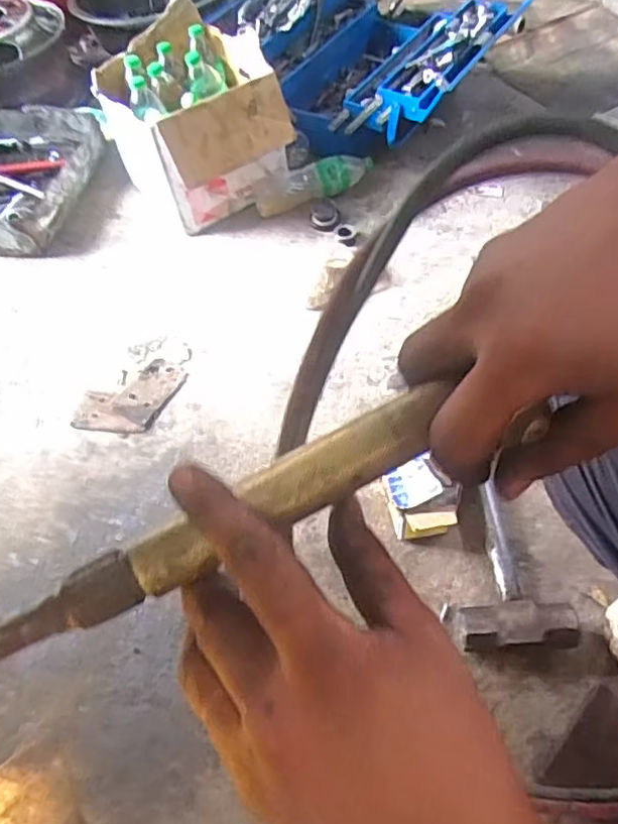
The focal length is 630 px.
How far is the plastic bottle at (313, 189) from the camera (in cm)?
135.3
